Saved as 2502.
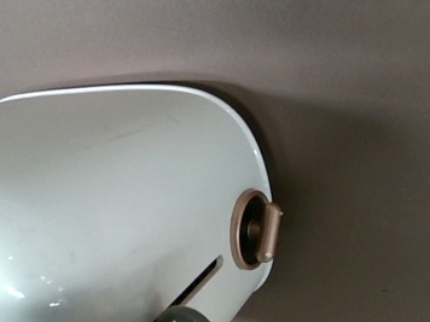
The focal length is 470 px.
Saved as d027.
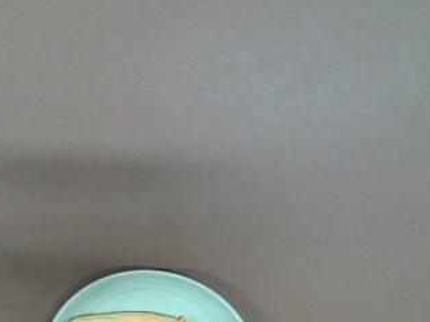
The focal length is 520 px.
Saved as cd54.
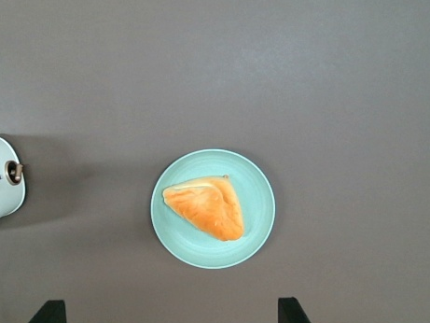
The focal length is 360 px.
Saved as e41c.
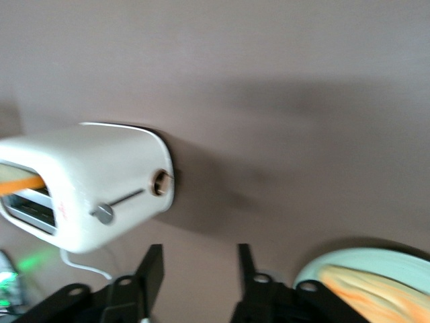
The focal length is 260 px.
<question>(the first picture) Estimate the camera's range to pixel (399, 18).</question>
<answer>20.5 cm</answer>
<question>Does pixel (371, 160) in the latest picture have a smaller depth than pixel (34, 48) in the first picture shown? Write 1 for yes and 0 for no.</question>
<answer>1</answer>
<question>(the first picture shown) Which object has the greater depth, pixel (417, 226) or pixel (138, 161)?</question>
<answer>Pixel (417, 226)</answer>
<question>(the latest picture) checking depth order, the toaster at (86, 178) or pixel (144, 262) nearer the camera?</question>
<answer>Pixel (144, 262)</answer>
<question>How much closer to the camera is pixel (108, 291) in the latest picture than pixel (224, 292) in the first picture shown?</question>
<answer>10.6 cm</answer>
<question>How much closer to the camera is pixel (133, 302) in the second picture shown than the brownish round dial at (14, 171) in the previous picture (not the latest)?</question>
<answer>7.7 cm</answer>
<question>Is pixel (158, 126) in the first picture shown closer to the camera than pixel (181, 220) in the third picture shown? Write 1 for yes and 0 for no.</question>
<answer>1</answer>
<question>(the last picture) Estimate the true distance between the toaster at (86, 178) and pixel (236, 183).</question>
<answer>18.4 cm</answer>
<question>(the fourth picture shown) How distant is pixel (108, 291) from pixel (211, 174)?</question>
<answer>27.2 cm</answer>
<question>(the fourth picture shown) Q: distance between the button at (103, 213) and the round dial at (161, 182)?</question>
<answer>10.1 cm</answer>
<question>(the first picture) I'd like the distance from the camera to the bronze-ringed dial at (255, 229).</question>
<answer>22.5 cm</answer>
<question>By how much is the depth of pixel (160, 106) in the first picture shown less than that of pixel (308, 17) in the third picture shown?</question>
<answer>33.1 cm</answer>
